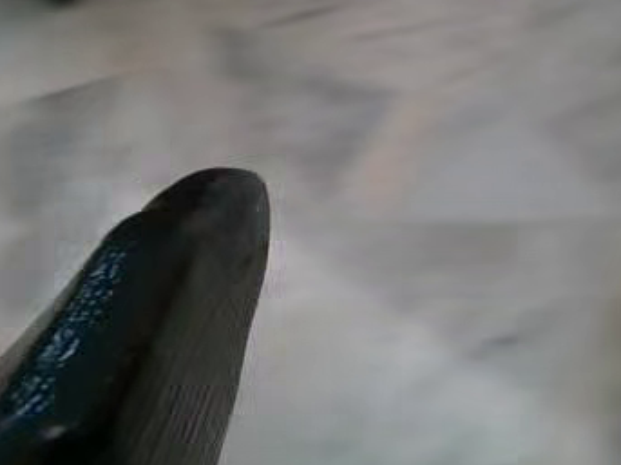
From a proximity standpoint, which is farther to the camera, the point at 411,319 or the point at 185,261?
the point at 411,319

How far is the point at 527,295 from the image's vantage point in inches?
31.18

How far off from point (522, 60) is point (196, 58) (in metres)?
0.413

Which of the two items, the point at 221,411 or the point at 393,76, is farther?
the point at 393,76

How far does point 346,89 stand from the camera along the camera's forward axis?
35.23 inches

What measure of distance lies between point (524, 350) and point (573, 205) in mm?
170

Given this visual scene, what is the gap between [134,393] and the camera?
6.2 centimetres

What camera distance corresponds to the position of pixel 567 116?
2.730ft

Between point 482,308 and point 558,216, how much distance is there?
0.442ft

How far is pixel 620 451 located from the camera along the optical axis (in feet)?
2.480

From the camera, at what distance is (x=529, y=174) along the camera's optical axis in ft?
2.693

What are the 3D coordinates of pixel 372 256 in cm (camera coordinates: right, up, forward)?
(7.0, -2.6, 82.9)

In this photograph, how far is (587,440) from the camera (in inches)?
29.99

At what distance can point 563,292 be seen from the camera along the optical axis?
0.786 metres

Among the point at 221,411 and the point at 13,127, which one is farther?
the point at 13,127

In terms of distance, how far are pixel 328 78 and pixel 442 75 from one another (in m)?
0.141

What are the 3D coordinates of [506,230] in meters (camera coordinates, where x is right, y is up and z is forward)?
(0.219, 0.001, 0.811)

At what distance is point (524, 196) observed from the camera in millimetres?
816

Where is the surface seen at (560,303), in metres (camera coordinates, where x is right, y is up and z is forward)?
(0.271, -0.078, 0.785)

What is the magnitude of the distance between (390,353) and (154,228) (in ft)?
2.456

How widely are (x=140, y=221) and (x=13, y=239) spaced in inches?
35.12
